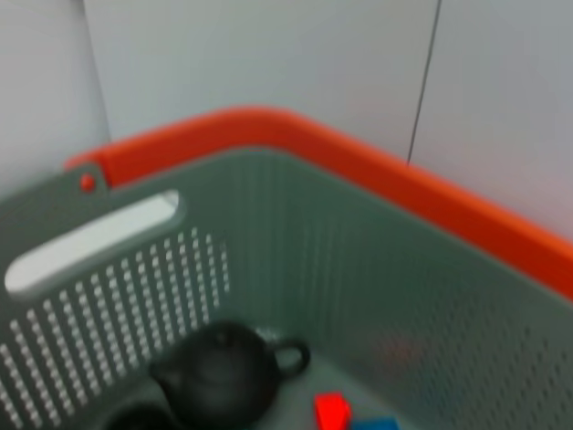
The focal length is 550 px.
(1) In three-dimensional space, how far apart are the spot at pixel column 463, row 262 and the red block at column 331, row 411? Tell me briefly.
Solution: 6.1 inches
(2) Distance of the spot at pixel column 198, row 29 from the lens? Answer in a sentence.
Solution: The camera is 17.7 inches from the spot at pixel column 198, row 29.
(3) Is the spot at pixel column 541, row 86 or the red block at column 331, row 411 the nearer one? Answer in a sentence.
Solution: The spot at pixel column 541, row 86 is in front.
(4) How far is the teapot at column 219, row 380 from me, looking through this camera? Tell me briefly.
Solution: Close to 14.5 inches.
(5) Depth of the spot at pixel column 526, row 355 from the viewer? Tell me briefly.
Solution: About 11.6 inches.
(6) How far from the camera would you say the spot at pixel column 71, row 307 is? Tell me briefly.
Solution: 13.4 inches, roughly.
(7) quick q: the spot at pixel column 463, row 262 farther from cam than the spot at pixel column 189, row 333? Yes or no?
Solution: No
